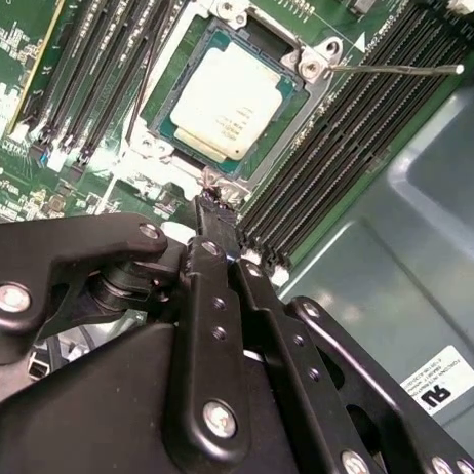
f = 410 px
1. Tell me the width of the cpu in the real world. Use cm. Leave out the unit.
4.2
